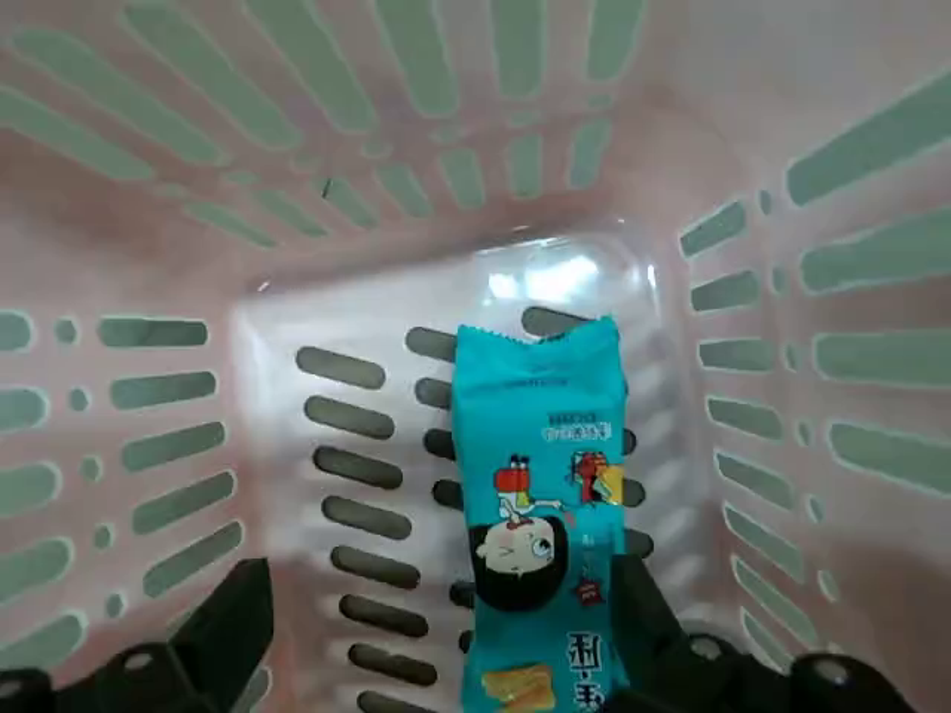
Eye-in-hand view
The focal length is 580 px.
[INFO] distance from fingertips to the teal snack pack @ x=541, y=504: 1.2 inches
